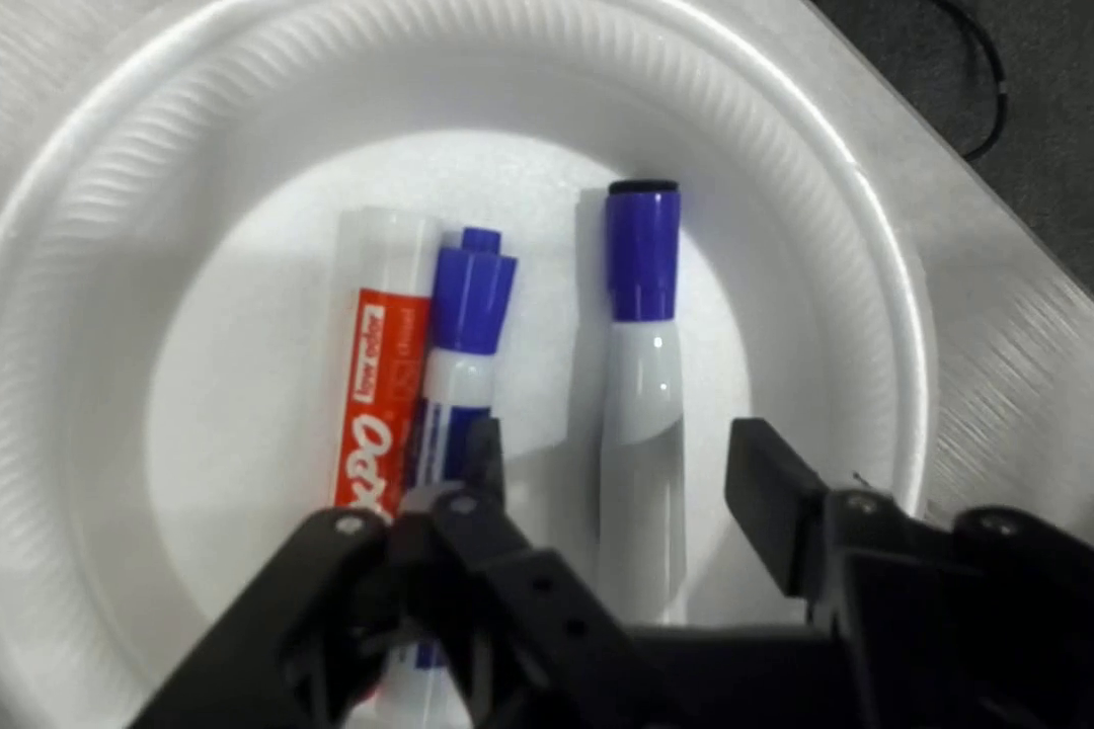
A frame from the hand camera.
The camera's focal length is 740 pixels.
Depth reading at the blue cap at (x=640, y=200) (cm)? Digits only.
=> 17.1
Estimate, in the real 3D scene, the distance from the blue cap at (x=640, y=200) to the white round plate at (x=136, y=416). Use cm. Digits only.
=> 12.5
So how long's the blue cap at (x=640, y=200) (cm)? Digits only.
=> 3.3
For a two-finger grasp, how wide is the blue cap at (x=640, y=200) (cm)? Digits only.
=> 1.7
